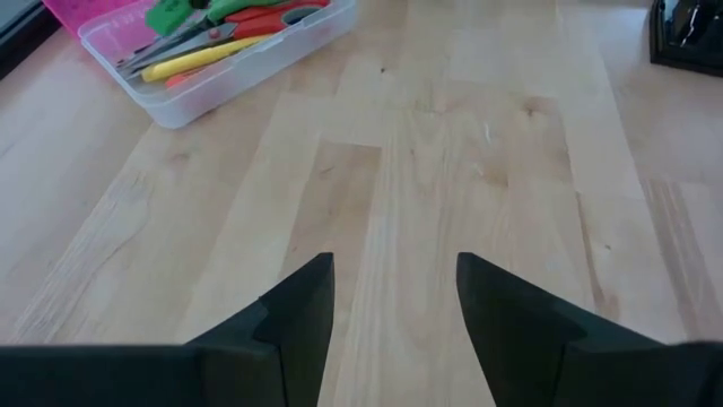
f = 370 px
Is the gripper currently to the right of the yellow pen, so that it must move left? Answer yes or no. yes
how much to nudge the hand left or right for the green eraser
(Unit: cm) left by 19.3 centimeters
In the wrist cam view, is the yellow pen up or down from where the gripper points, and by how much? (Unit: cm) up by 6.7 centimeters
